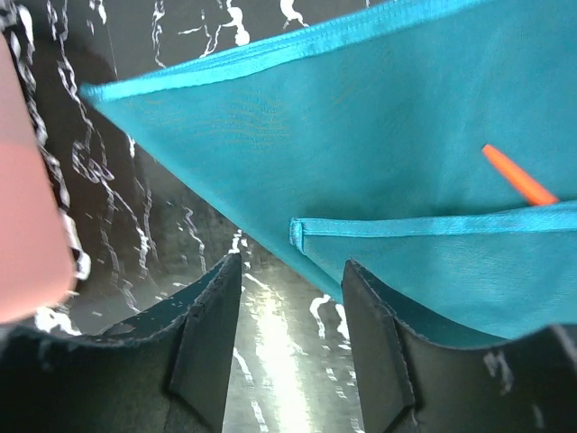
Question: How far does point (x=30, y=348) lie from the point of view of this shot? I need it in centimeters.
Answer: 3.6 cm or so.

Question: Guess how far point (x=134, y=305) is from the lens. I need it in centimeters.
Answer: Depth: 24.5 cm.

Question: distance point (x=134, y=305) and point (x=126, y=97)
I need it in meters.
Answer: I'd say 0.138 m.

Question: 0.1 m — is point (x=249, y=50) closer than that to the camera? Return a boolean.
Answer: False

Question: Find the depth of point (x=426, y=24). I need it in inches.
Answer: Its depth is about 7.3 in.

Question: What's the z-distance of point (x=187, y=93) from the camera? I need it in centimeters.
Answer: Roughly 21.8 cm.

